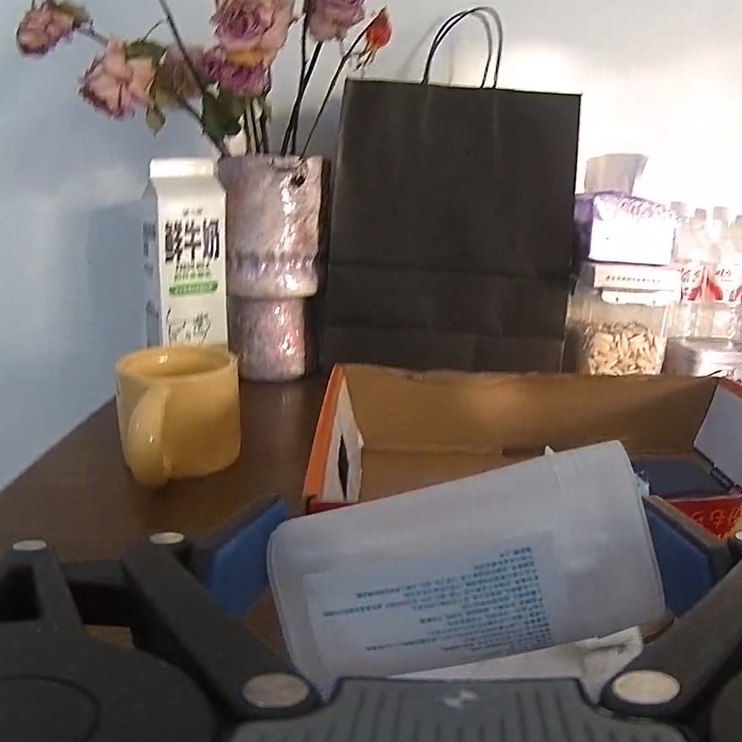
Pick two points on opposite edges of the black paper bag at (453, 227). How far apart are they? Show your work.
Real span ≈ 24.9 cm
Edge pixels: (330, 220), (570, 235)
Span in the image = √((570 - 330)² + (235 - 220)²) = 240 px
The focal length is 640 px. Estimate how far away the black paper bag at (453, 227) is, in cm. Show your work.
Depth = focal length × real span / span in the image = 640 × 24.9 / 240 = 66.4 cm
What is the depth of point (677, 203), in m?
0.740
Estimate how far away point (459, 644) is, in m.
0.119
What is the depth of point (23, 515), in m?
0.333
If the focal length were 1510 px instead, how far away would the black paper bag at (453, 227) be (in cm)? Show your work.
Depth = focal length × real span / span in the image = 1510 × 24.9 / 240 = 156.7 cm
